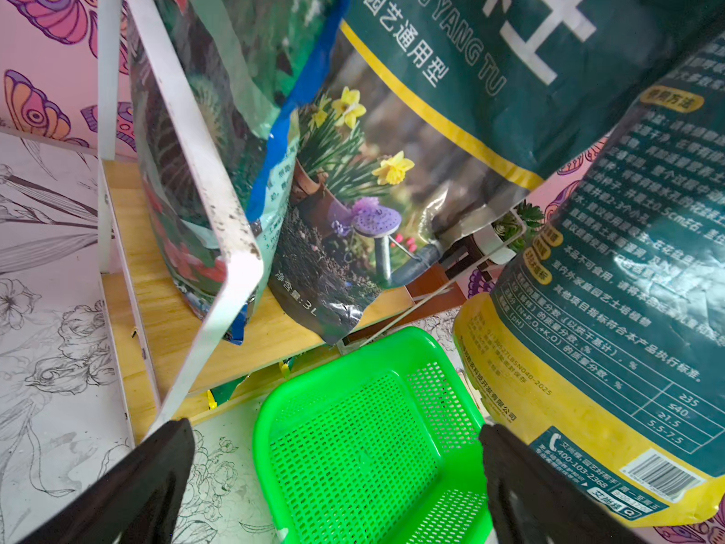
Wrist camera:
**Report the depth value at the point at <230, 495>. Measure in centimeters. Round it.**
Around 35 centimeters

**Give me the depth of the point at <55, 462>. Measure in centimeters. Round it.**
Around 27 centimeters

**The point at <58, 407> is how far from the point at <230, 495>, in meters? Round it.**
Around 0.20 meters

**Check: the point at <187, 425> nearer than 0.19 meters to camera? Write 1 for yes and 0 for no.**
1

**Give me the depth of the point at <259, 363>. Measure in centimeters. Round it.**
Around 23 centimeters

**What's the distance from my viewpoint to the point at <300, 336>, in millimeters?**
Around 266 millimeters

